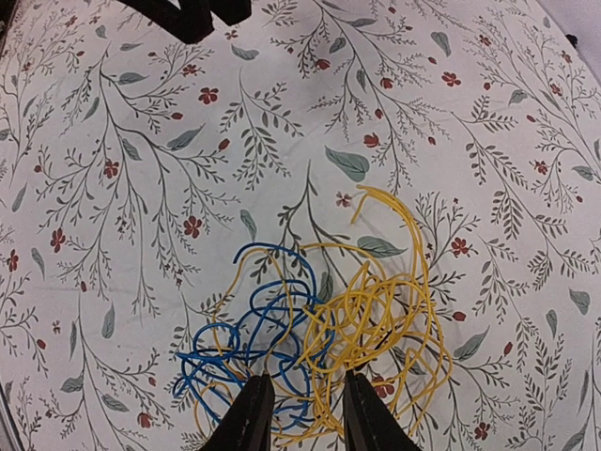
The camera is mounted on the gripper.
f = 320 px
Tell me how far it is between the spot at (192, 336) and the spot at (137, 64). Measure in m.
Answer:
0.238
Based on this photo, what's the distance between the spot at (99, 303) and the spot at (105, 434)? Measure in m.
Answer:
0.102
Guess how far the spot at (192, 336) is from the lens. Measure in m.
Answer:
0.191
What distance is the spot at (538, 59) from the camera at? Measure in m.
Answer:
0.243
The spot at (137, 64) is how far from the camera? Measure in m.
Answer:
0.241
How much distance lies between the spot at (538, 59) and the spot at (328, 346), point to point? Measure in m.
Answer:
0.346
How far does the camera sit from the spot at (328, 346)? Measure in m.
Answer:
0.184
